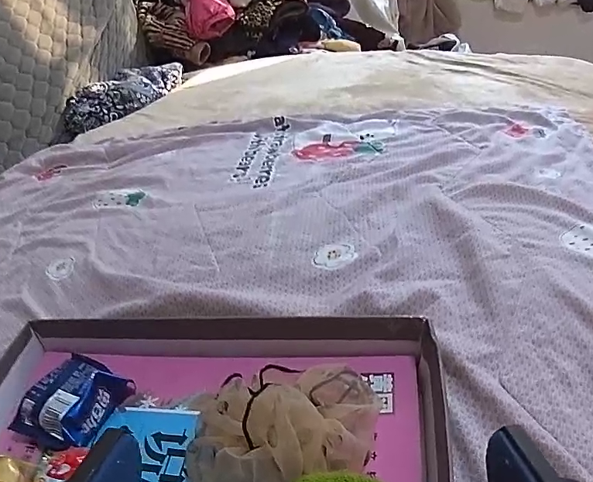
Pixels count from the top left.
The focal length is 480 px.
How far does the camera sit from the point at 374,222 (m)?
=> 0.423m
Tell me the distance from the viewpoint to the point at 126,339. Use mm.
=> 323mm
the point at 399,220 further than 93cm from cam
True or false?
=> false
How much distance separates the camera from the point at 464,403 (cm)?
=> 25.2cm
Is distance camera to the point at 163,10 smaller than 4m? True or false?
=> true
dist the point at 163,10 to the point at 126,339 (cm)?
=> 158.2cm
